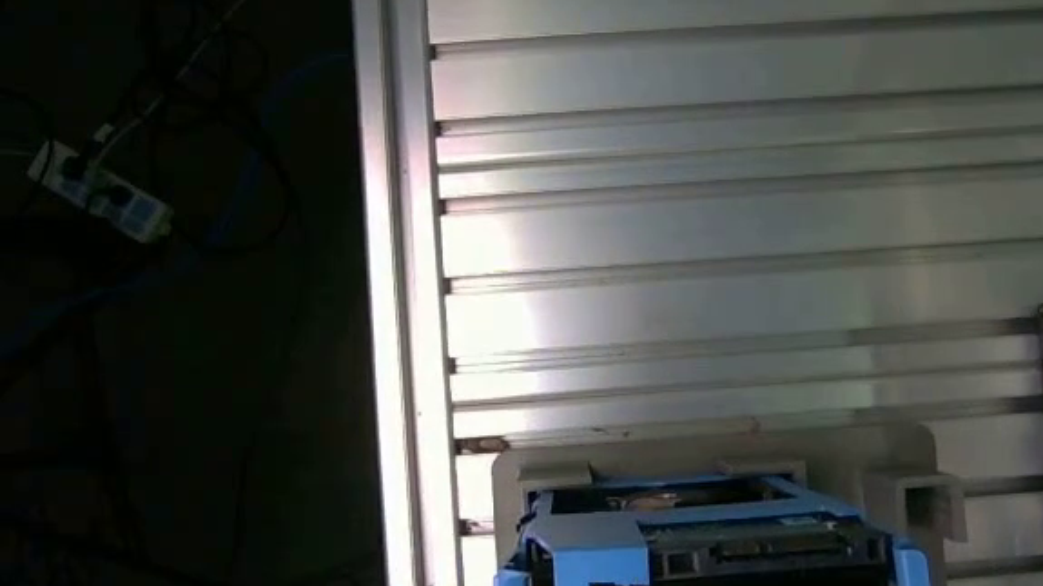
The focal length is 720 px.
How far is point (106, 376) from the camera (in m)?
1.157
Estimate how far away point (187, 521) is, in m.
1.157
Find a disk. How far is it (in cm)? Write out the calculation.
Pixel: (726, 550)
Edge pixels: (503, 562), (910, 542)
Size in the image = sqrt((910 - 503)^2 + (562 - 542)^2) = 407 px
True size: about 11.5 cm
Depth = focal length * true size / size in the image = 720 * 11.5 / 407 = 20.3 cm
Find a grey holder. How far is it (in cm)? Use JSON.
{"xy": [907, 496], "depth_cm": 33.9}
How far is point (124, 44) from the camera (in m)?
1.184
